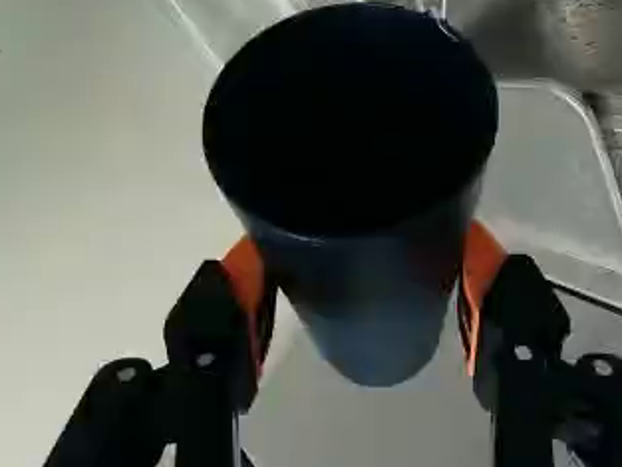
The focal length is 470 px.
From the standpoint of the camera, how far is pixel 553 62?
0.296 m

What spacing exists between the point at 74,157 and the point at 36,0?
136 millimetres

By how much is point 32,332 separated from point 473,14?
1.591 ft

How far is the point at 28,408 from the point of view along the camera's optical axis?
502mm

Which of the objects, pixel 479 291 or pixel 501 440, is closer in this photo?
pixel 501 440

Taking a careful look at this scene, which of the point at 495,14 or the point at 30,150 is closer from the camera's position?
the point at 495,14

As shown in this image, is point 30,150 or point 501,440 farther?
point 30,150

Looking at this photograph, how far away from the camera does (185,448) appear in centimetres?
11.6

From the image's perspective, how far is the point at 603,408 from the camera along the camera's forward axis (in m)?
0.114

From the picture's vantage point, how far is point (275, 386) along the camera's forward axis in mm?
545

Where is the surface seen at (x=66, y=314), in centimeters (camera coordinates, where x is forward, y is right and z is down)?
(49.3, -22.7, 7.3)

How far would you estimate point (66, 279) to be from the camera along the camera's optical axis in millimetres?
482

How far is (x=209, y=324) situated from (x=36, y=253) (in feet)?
1.286

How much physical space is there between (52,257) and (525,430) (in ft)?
1.497

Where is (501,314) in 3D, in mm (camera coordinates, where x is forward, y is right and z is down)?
(135, 54, 23)

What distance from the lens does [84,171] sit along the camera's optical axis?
1.504 ft

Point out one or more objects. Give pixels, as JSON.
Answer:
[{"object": "cup", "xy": [374, 287]}]

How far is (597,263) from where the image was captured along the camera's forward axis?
0.405 meters
